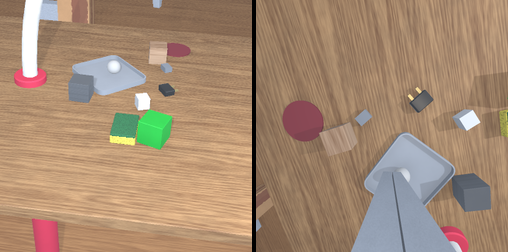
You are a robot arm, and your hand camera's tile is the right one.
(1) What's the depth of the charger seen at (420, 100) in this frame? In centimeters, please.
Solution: 28.3 centimeters
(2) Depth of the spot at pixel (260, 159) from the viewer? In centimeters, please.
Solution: 34.7 centimeters
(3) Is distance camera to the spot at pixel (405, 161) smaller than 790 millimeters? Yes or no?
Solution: yes
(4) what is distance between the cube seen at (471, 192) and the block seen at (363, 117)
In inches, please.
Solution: 11.1 inches
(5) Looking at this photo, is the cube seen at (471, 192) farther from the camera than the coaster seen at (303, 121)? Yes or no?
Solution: no
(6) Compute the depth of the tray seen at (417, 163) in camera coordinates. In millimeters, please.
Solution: 324 millimeters
